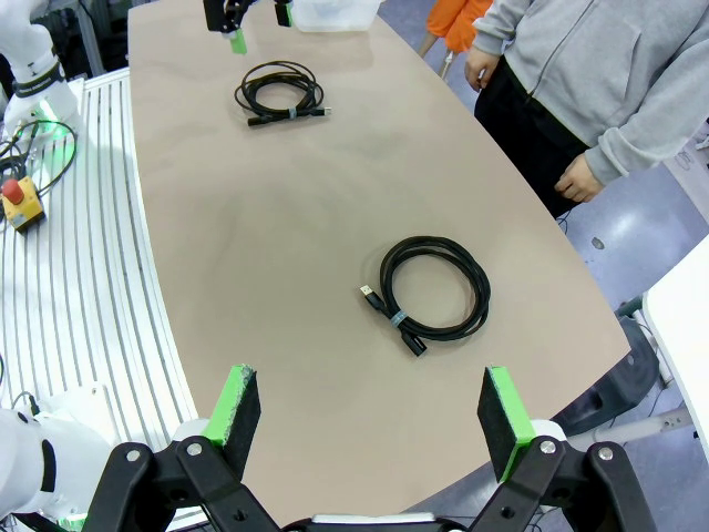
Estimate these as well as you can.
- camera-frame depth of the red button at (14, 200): 54.6 centimeters.
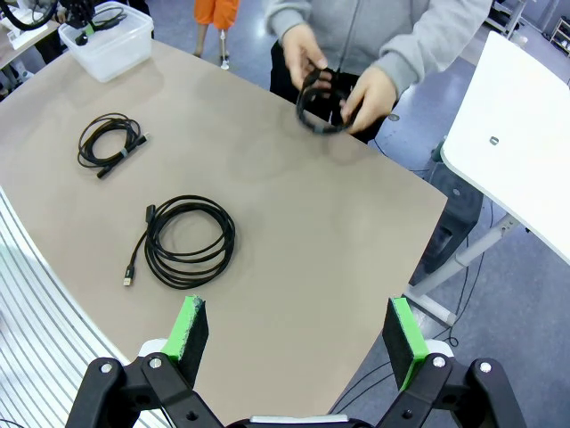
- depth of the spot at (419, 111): 206.9 centimeters.
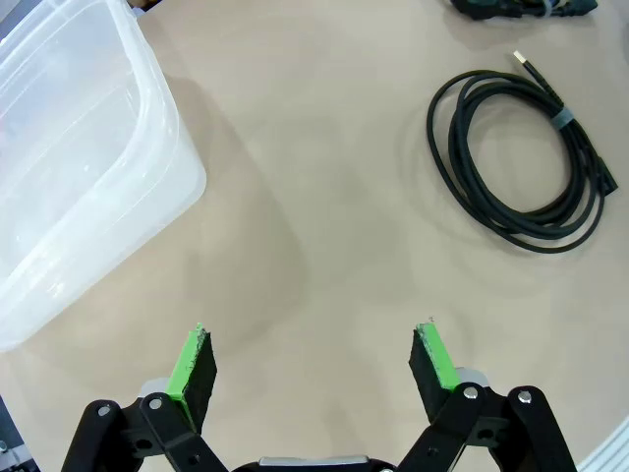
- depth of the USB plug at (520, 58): 23.2 centimeters.
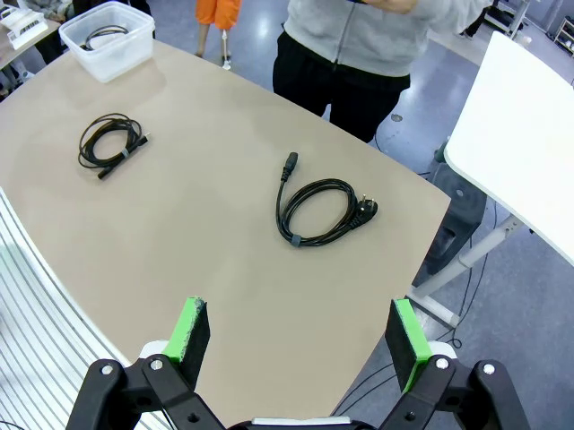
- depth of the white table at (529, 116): 82.1 centimeters.
